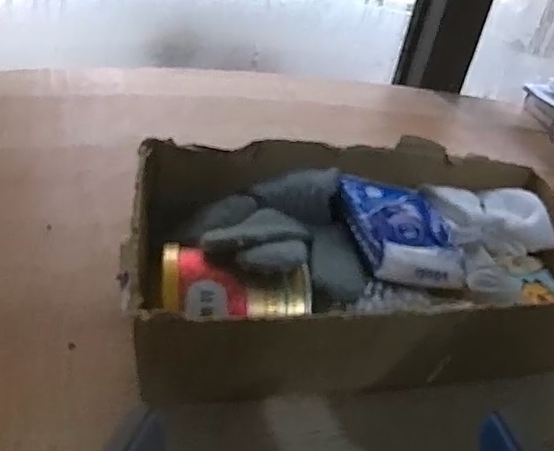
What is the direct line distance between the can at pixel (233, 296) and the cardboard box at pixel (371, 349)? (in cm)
They're about 6.2cm apart.

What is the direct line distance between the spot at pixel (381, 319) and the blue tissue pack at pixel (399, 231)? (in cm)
They're about 6.4cm apart.

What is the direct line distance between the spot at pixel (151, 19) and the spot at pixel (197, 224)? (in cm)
They're about 38.3cm apart.

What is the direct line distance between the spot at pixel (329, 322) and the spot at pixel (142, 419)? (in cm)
They're about 9.3cm apart.

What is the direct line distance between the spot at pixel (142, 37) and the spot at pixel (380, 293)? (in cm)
They're about 45.5cm apart.

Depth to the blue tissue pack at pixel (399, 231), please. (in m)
0.236m from the camera.

